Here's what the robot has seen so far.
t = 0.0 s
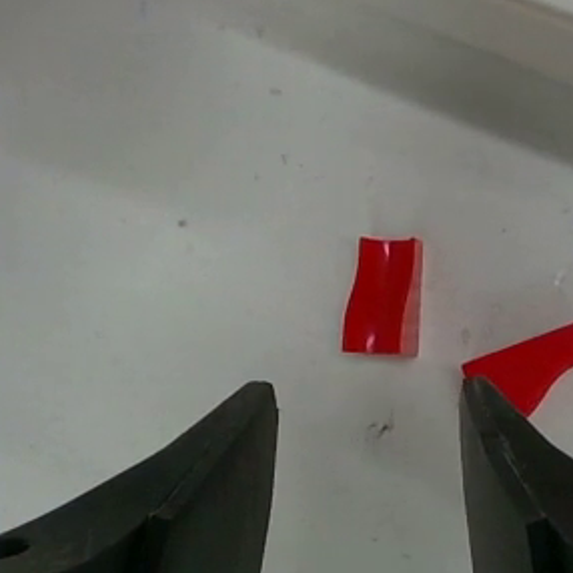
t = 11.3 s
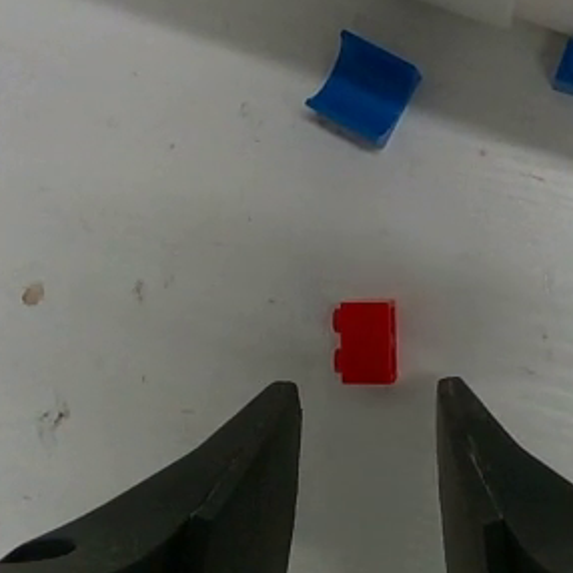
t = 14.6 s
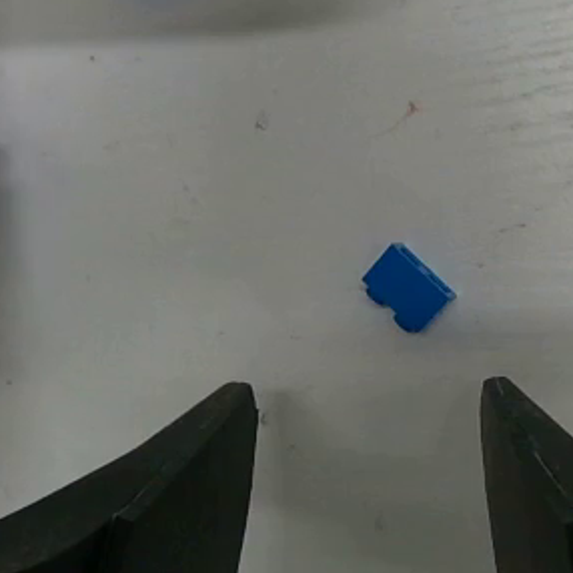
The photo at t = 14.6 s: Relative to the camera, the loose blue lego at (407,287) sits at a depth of sixteen centimetres.
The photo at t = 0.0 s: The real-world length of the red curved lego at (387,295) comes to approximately three centimetres.
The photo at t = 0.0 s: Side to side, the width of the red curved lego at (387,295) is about two centimetres.
